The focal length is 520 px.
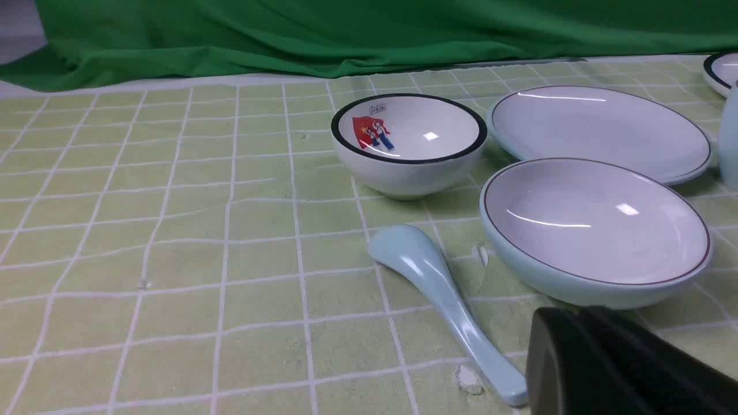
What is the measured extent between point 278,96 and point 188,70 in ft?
0.379

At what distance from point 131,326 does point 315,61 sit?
39.5 centimetres

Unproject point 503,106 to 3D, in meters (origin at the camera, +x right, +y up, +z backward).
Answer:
(0.123, 0.100, -0.484)

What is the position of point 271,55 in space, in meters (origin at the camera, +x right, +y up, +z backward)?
(-0.114, 0.183, -0.600)

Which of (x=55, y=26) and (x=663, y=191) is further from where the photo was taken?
(x=55, y=26)

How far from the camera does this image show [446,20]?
0.605 metres

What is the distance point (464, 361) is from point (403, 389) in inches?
1.48

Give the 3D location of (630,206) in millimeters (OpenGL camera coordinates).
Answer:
(173, 5, -350)

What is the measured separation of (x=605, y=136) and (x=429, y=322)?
0.279 m

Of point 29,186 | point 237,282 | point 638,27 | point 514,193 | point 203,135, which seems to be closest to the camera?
point 237,282

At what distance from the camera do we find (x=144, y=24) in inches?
22.69

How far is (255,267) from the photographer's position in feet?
1.096

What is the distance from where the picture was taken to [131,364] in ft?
0.895

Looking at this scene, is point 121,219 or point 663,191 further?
point 121,219

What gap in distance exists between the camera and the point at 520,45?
0.631 m

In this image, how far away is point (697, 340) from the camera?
28.7 cm

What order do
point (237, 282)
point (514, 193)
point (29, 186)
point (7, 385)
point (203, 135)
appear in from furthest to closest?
point (203, 135), point (29, 186), point (514, 193), point (237, 282), point (7, 385)

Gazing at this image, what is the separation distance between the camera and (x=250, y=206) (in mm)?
389

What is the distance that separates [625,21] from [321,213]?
19.40 inches

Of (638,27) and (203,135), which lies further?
(638,27)

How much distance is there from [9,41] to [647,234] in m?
0.691

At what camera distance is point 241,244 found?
353 mm

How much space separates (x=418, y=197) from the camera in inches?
14.94
